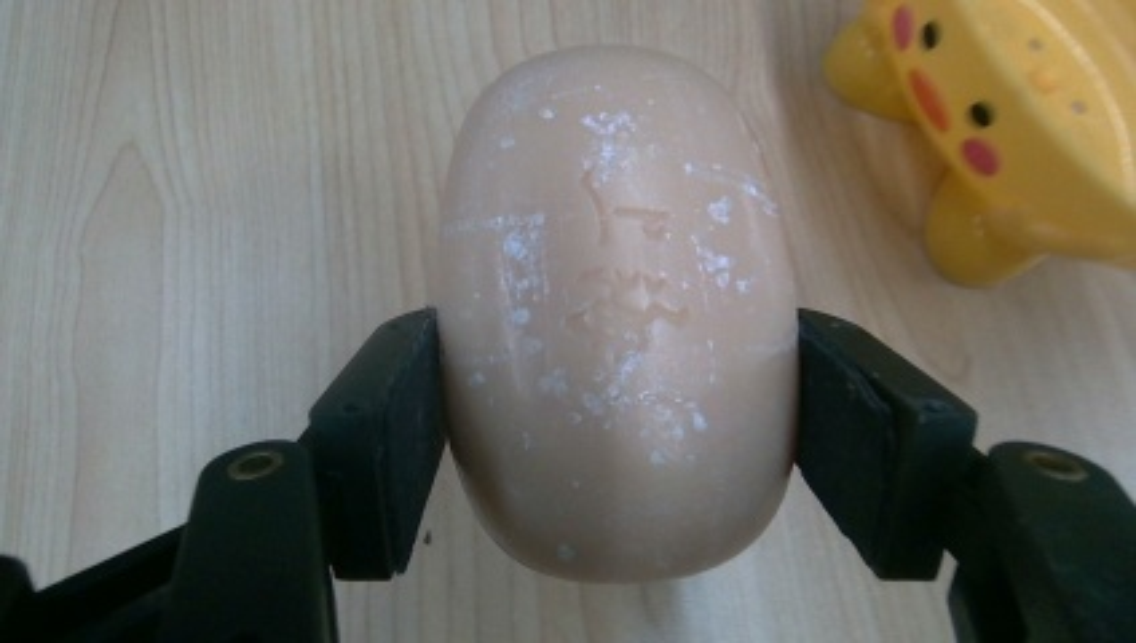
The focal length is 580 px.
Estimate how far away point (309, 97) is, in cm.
17.2
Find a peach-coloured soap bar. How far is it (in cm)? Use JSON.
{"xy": [617, 304], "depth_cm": 7.5}
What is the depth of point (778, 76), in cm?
17.8
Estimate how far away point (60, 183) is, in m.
0.164
